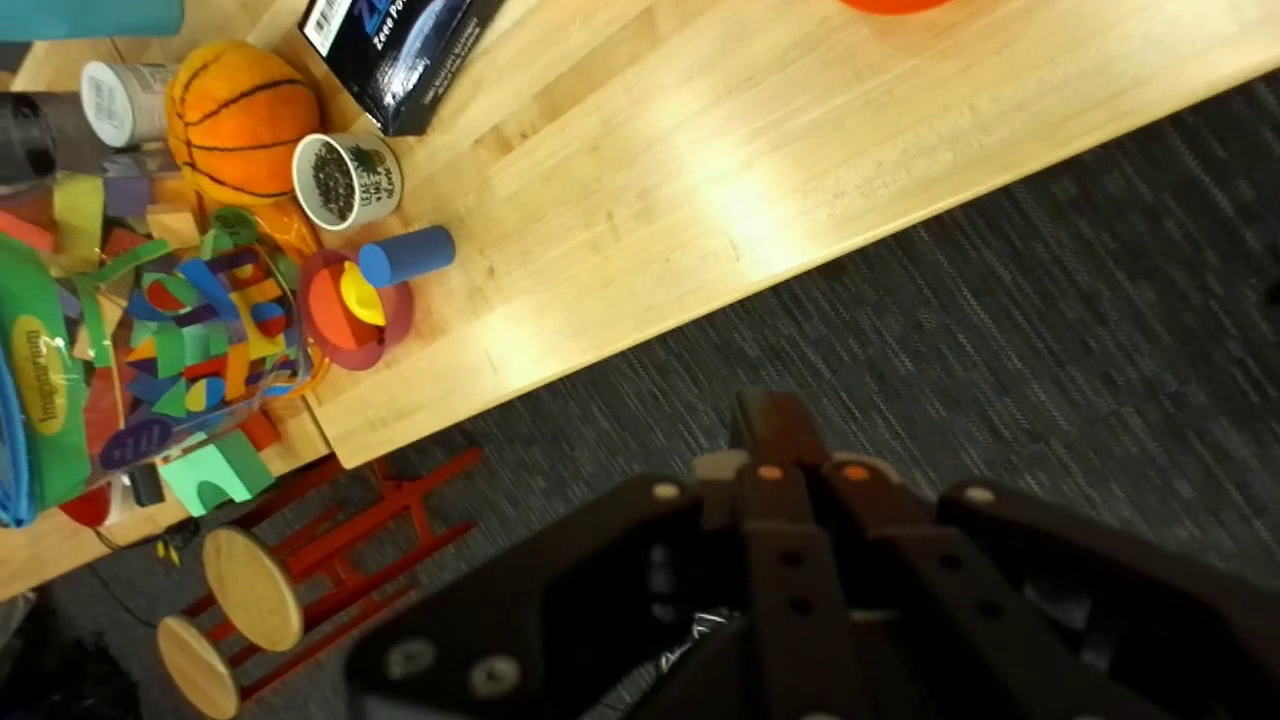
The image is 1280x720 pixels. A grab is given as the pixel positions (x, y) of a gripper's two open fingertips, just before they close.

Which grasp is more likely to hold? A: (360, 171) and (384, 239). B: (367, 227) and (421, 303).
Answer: B

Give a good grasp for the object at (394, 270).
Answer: [[389, 224], [412, 289]]

